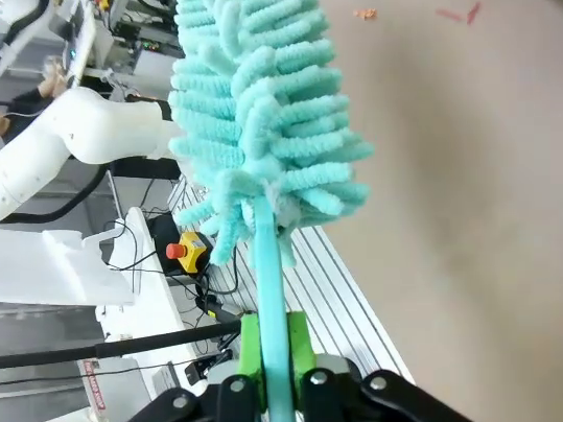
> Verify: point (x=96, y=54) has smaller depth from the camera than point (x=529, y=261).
no
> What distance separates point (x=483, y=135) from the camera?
approx. 337 millimetres
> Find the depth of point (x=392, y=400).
approx. 101 millimetres
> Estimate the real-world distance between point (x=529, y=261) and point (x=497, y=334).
approx. 80 millimetres
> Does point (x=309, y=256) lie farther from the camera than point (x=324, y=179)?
yes
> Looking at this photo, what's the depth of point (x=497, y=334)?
approx. 319 millimetres
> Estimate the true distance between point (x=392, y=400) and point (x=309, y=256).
approx. 596 millimetres
